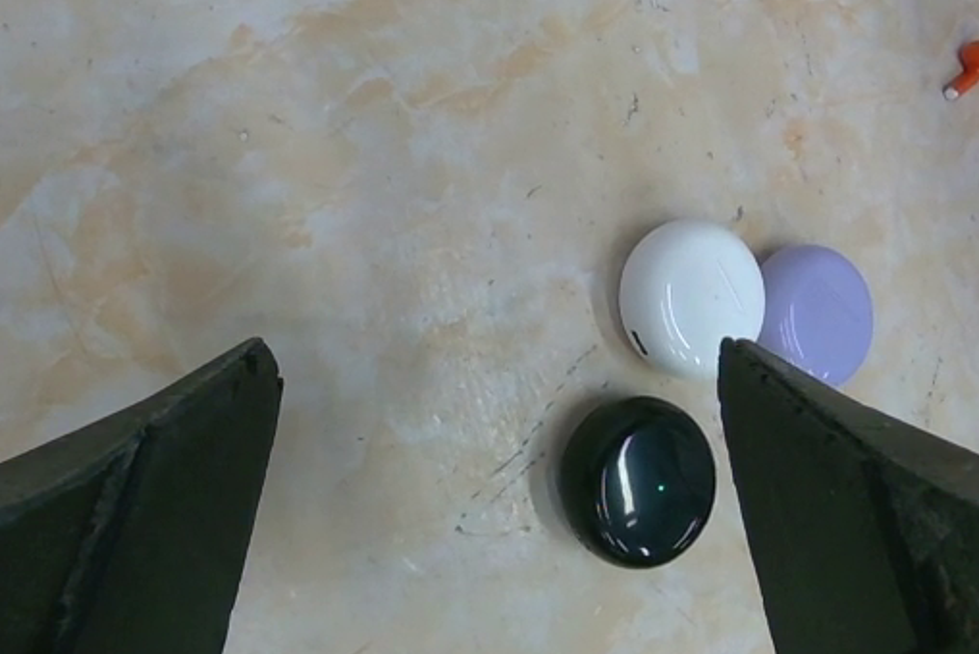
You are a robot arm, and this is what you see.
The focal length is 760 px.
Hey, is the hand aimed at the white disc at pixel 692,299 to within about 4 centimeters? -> No.
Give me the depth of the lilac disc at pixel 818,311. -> About 24.5 centimeters.
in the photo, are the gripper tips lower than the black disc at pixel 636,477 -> No.
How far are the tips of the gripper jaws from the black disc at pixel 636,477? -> About 8.3 centimeters.
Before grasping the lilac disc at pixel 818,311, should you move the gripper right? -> Yes.
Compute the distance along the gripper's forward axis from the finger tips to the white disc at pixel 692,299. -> About 5.4 centimeters.
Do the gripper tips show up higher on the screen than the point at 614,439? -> Yes.
